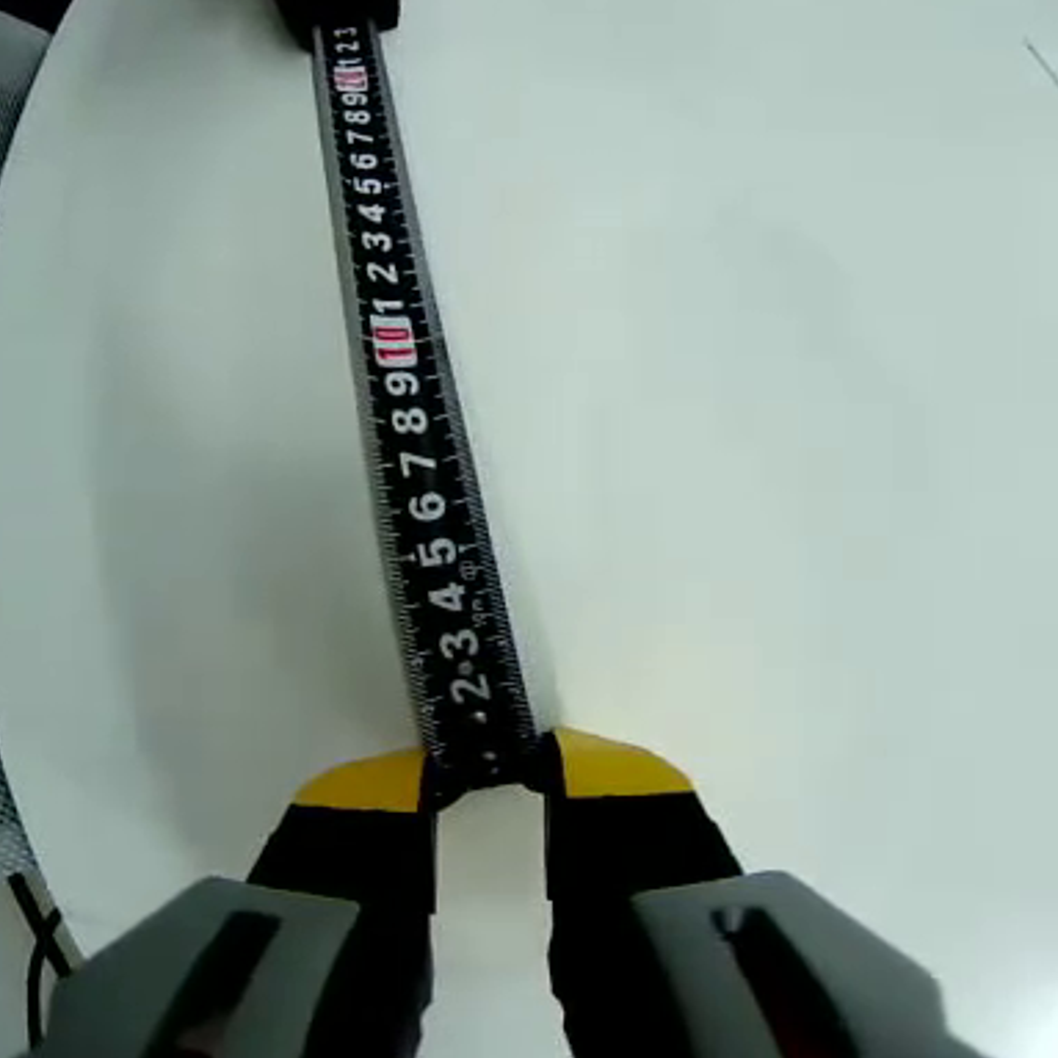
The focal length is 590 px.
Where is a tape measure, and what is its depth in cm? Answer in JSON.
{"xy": [448, 606], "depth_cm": 11.9}
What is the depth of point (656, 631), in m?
0.13
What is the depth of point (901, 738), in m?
0.12
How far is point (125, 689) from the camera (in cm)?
13.2
